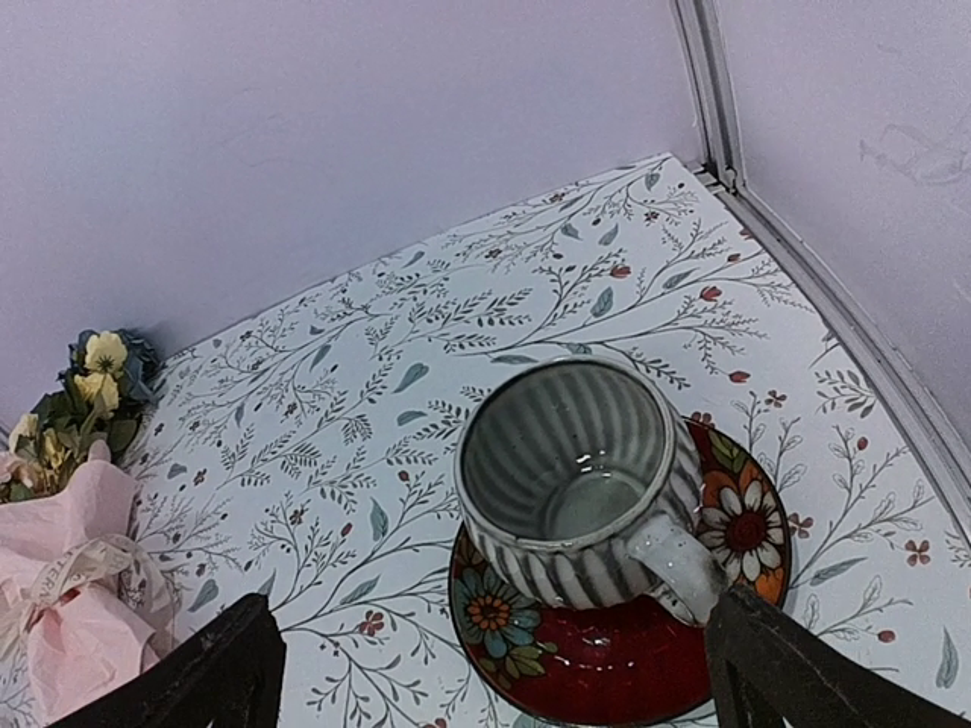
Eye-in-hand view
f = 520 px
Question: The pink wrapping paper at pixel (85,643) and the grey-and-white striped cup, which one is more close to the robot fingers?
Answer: The grey-and-white striped cup

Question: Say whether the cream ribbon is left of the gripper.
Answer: Yes

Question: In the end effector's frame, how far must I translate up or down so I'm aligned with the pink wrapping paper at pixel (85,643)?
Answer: Down 18.9 centimeters

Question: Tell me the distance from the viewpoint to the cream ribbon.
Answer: About 27.6 centimeters

